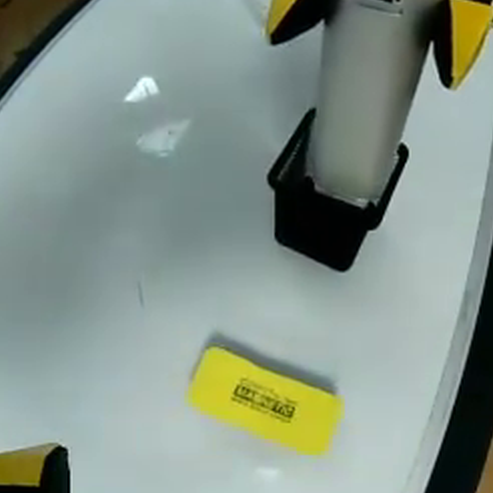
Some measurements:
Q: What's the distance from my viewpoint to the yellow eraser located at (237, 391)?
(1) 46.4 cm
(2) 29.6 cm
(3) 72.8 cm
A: (2) 29.6 cm
